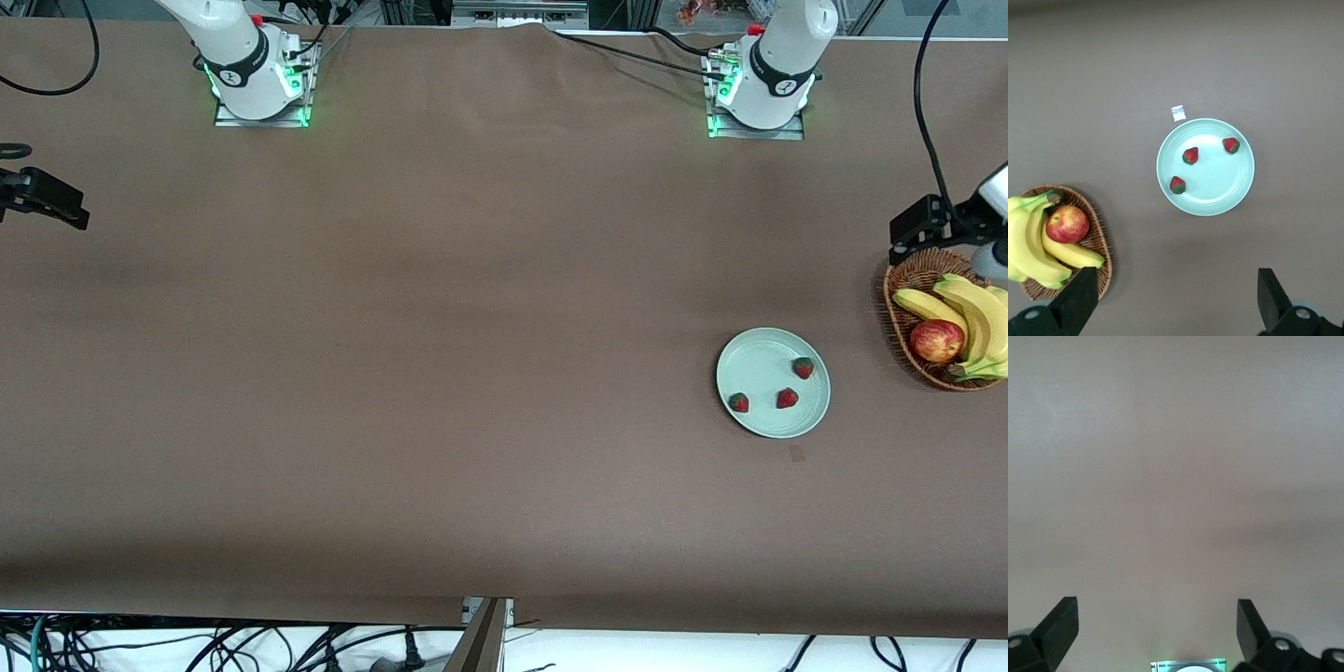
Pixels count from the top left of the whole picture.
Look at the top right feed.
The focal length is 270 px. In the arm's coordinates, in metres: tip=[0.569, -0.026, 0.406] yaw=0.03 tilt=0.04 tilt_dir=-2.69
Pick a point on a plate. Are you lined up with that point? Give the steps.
Plate: pixel (1205, 203)
Where the gripper would land: (1197, 181)
Offset right in the picture ≈ 0.017 m
Offset up in the picture ≈ -0.048 m
Picture right, in the arm's axes = (cos(yaw), sin(yaw)) = (cos(0.03), sin(0.03)) = (1.000, 0.030)
Picture up, in the arm's axes = (-sin(yaw), cos(yaw)) = (-0.030, 1.000)
Move = offset right × picture right + offset up × picture up = 0.017 × (1.000, 0.030) + (-0.048) × (-0.030, 1.000) = (0.018, -0.047) m
Goal = tip + move = (0.569, -0.026) + (0.018, -0.047) = (0.587, -0.073) m
Distance to move = √(0.018² + (-0.047)²) = 0.050 m
Lined up (within 0.02 m)? 0.050 ≥ 0.02, so no
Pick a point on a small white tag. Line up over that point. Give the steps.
Small white tag: pixel (1179, 113)
Where the gripper would land: (1197, 181)
Offset right in the picture ≈ -0.036 m
Offset up in the picture ≈ 0.140 m
Picture right, in the arm's axes = (cos(yaw), sin(yaw)) = (cos(0.03), sin(0.03)) = (1.000, 0.030)
Picture up, in the arm's axes = (-sin(yaw), cos(yaw)) = (-0.030, 1.000)
Move = offset right × picture right + offset up × picture up = -0.036 × (1.000, 0.030) + 0.140 × (-0.030, 1.000) = (-0.040, 0.139) m
Goal = tip + move = (0.569, -0.026) + (-0.040, 0.139) = (0.529, 0.113) m
Distance to move = √((-0.040)² + 0.139²) = 0.145 m
Lined up before moving (within 0.02 m)? 0.145 ≥ 0.02, so no
